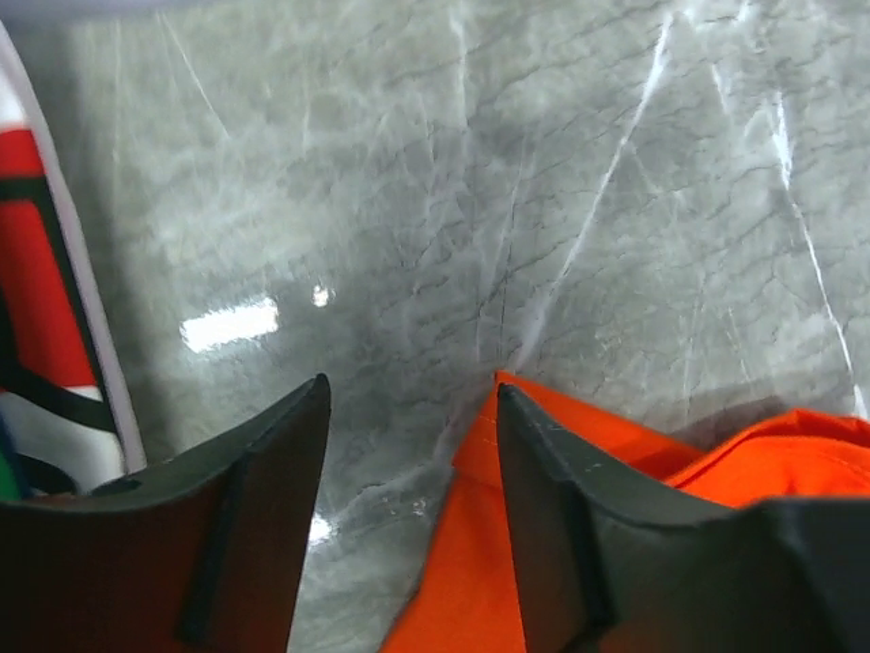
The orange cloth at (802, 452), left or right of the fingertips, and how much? Close to 0.132 m to the right.
